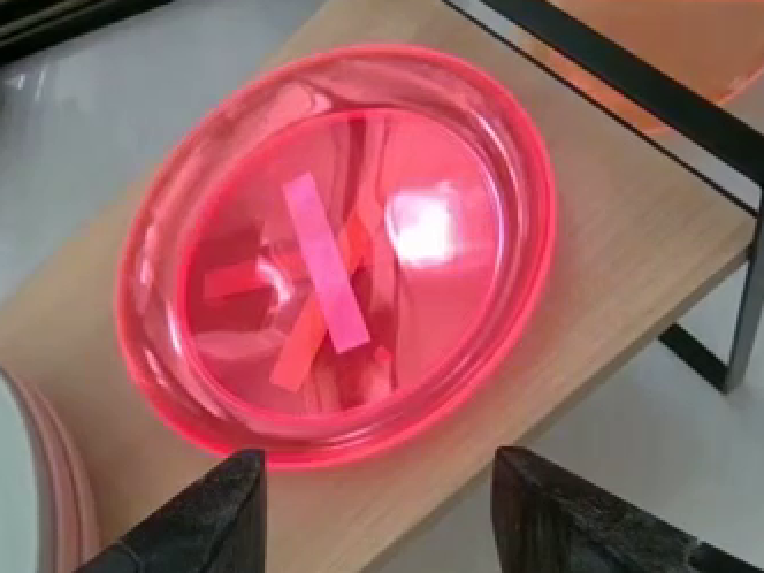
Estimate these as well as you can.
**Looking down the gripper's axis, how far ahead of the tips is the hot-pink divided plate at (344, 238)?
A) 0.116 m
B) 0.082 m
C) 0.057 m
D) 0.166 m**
D

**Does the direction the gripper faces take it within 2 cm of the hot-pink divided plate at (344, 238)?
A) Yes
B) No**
A

